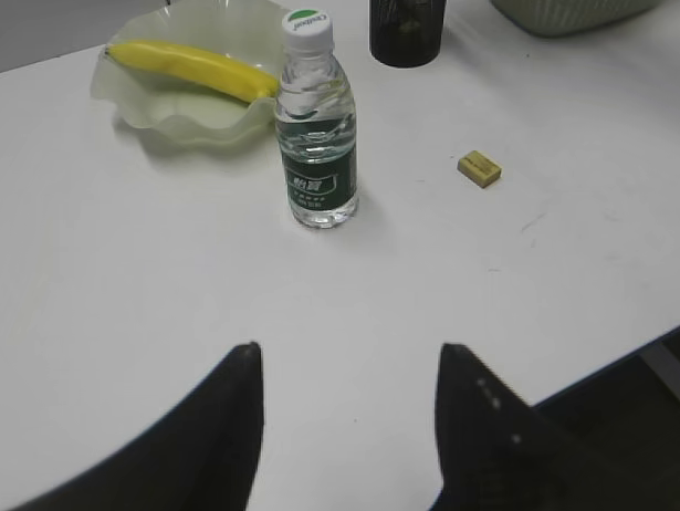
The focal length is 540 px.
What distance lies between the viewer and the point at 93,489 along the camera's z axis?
0.07m

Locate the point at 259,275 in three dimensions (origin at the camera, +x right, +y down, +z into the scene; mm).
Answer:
(-63, 16, 424)

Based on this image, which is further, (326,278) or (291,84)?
(326,278)

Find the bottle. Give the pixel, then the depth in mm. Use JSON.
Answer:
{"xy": [314, 134], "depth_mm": 369}

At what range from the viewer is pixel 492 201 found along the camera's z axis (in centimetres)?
46.0

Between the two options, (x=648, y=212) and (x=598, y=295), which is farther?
(x=648, y=212)

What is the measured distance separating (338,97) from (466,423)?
29.5cm

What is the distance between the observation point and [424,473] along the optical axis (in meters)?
0.34

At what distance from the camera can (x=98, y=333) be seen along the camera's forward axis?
0.40m

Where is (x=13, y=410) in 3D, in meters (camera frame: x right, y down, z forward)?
(-0.216, 0.103, 0.366)

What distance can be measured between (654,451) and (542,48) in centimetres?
81.3

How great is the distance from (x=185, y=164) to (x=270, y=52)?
0.544 feet

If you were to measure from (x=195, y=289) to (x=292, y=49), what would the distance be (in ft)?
0.64

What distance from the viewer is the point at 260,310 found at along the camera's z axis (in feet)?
1.33

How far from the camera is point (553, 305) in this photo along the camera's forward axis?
0.40m

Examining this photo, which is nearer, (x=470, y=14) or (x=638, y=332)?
(x=638, y=332)

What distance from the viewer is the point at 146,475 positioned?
71mm

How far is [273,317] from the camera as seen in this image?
1.317 feet
